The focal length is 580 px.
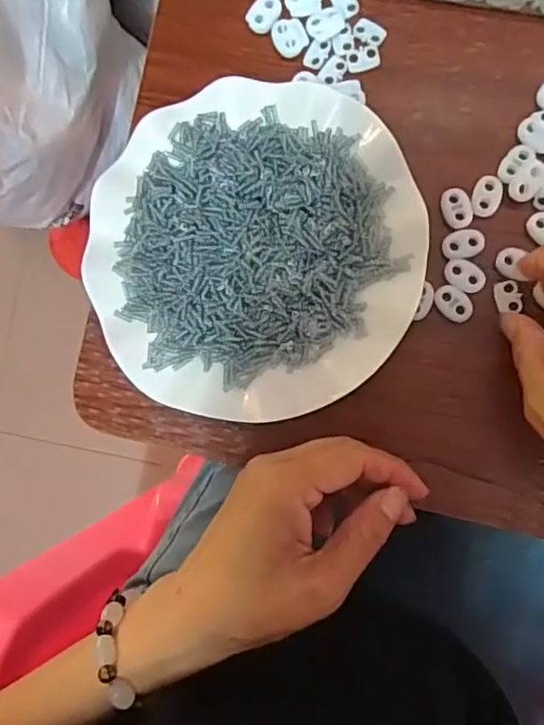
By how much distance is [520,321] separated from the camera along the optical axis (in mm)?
305

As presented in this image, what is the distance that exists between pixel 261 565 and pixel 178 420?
0.12 m

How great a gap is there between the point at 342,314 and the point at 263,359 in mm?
50

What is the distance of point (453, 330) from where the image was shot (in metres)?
0.33

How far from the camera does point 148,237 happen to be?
1.086 feet

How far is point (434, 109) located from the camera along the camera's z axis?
342 mm

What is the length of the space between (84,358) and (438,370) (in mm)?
211

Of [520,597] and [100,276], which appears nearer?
[100,276]

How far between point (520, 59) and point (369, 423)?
0.751 feet

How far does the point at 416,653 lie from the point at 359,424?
0.587 feet

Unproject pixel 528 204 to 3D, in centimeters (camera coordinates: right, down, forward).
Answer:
(14.2, -8.7, 32.2)

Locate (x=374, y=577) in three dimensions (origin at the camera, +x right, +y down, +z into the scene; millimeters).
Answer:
(72, 151, 408)

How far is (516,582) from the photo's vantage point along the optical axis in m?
0.43

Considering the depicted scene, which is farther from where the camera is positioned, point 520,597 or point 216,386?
point 520,597

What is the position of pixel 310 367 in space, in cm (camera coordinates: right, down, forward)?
(2.1, 0.3, 32.1)

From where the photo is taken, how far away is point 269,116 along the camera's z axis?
33.0cm

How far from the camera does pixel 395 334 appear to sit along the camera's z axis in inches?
12.19

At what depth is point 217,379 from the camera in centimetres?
32.6

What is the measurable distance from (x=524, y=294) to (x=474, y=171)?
7.5 centimetres

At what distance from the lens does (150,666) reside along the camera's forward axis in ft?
0.87
